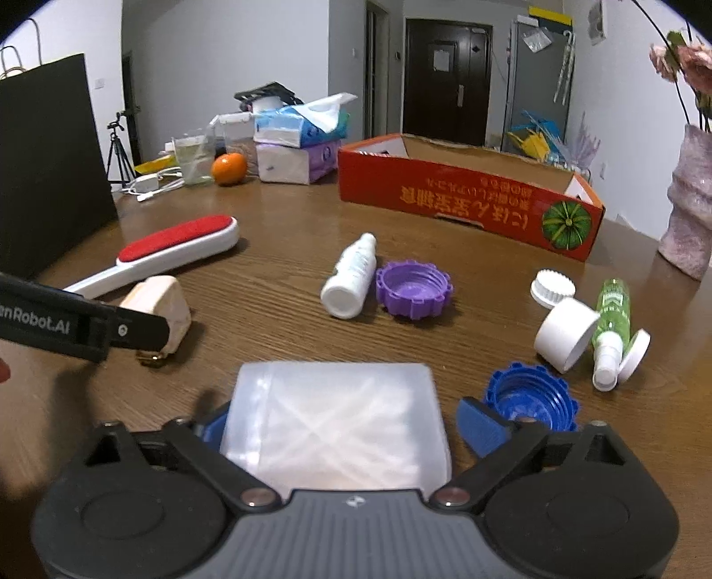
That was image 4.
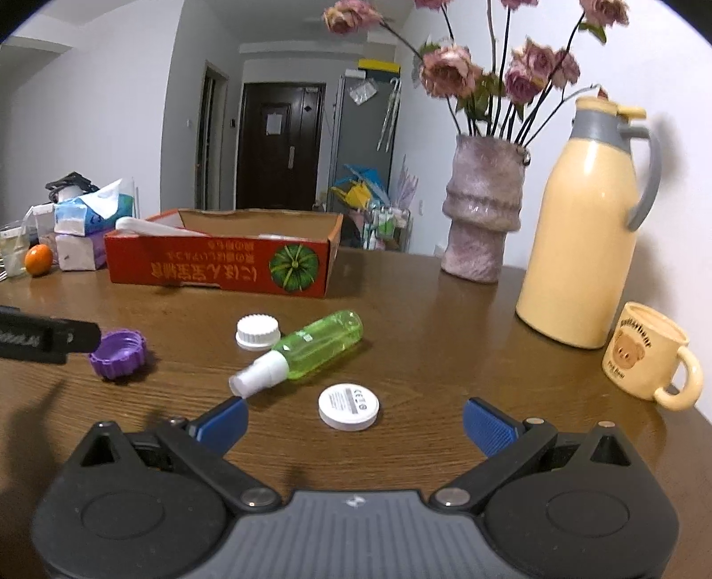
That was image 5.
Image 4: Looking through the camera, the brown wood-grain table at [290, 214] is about 387 millimetres away.
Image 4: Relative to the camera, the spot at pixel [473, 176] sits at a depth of 324 millimetres.
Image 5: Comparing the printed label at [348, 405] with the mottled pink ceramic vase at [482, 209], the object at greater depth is the mottled pink ceramic vase.
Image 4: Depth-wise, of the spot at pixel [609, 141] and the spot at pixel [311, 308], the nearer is the spot at pixel [311, 308].
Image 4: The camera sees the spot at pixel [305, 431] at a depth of 102 millimetres.
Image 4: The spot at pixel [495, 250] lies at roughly 321 millimetres from the camera.
